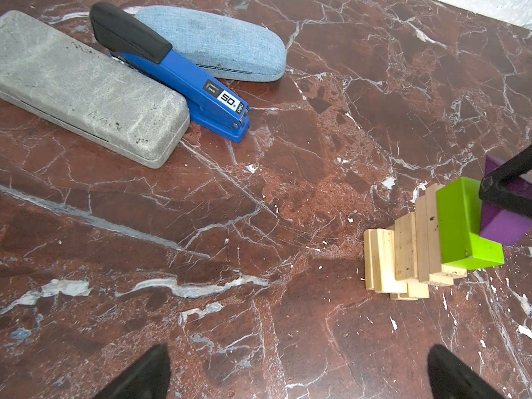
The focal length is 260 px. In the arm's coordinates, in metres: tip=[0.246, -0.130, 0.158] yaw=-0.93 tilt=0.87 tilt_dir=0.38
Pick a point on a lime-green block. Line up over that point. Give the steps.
Lime-green block: pixel (470, 252)
Spot straight below the gripper: (250, 338)
Gap right in the image ≈ 0.136 m
Gap up in the image ≈ 0.055 m
Image right, in the arm's axes = (cos(yaw), sin(yaw)) = (cos(-0.93), sin(-0.93)) = (0.598, -0.802)
Image up, in the arm's axes = (-sin(yaw), cos(yaw)) = (0.802, 0.598)
Move = gap right × image right + gap up × image up = 0.136 × (0.598, -0.802) + 0.055 × (0.802, 0.598) = (0.125, -0.076) m
Target = tip + move = (0.246, -0.130) + (0.125, -0.076) = (0.371, -0.206) m
Length of the move = √(0.125² + (-0.076)²) = 0.146 m
Lined up before the move (within 0.02 m)? 0.146 ≥ 0.02, so no
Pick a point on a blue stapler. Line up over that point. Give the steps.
Blue stapler: pixel (218, 110)
Spot straight below the gripper: (250, 338)
Gap right in the image ≈ -0.049 m
Gap up in the image ≈ 0.196 m
Image right, in the arm's axes = (cos(yaw), sin(yaw)) = (cos(-0.93), sin(-0.93)) = (0.598, -0.802)
Image up, in the arm's axes = (-sin(yaw), cos(yaw)) = (0.802, 0.598)
Move = gap right × image right + gap up × image up = -0.049 × (0.598, -0.802) + 0.196 × (0.802, 0.598) = (0.128, 0.157) m
Target = tip + move = (0.246, -0.130) + (0.128, 0.157) = (0.374, 0.027) m
Length of the move = √(0.128² + 0.157²) = 0.203 m
Lined up before the move (within 0.02 m)? 0.203 ≥ 0.02, so no
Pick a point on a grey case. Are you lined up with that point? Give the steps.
Grey case: pixel (33, 66)
Spot straight below the gripper: (250, 338)
Gap right in the image ≈ -0.197 m
Gap up in the image ≈ 0.201 m
Image right, in the arm's axes = (cos(yaw), sin(yaw)) = (cos(-0.93), sin(-0.93)) = (0.598, -0.802)
Image up, in the arm's axes = (-sin(yaw), cos(yaw)) = (0.802, 0.598)
Move = gap right × image right + gap up × image up = -0.197 × (0.598, -0.802) + 0.201 × (0.802, 0.598) = (0.043, 0.278) m
Target = tip + move = (0.246, -0.130) + (0.043, 0.278) = (0.289, 0.148) m
Length of the move = √(0.043² + 0.278²) = 0.281 m
Lined up (within 0.02 m)? 0.281 ≥ 0.02, so no
